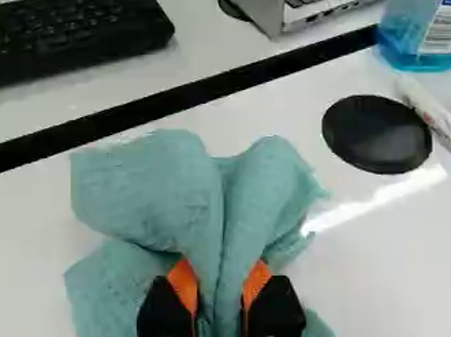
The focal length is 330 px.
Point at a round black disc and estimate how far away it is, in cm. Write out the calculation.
Position in the image: (377, 133)
Opposite edges: (323, 134), (431, 134)
Size in the image = 431 - 323 = 108 px
Real size ≈ 9.0 cm
Distance from the camera = focal length × real size / size in the image = 330 × 9.0 / 108 = 27.5 cm
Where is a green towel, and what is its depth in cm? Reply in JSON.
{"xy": [140, 191], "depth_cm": 17.9}
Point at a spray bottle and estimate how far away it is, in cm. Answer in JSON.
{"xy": [447, 2], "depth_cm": 25.6}
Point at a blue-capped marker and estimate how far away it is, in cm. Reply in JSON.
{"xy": [444, 124], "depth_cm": 26.2}
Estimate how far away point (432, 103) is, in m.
0.272
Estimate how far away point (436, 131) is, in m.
0.272
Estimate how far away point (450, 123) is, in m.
0.260
